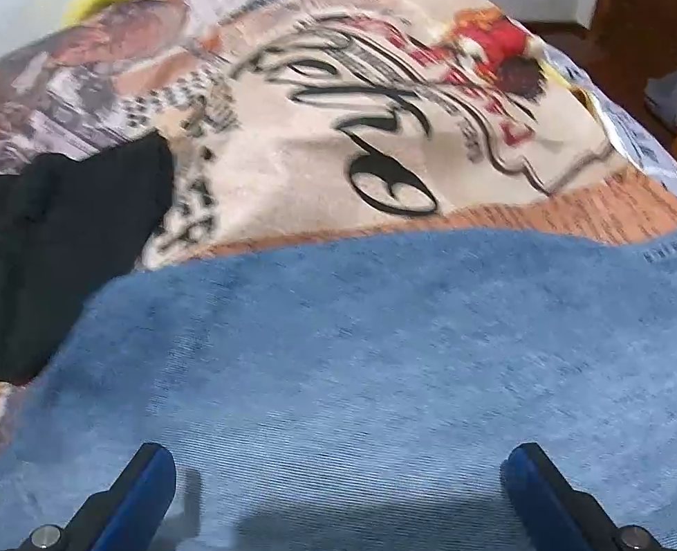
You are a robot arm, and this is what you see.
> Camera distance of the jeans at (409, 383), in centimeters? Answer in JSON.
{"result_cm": 13.7}
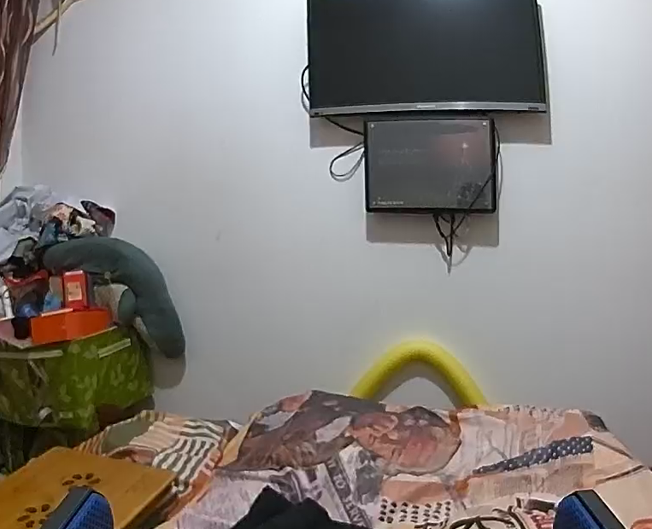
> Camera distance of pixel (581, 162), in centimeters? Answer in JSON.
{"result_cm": 149.0}
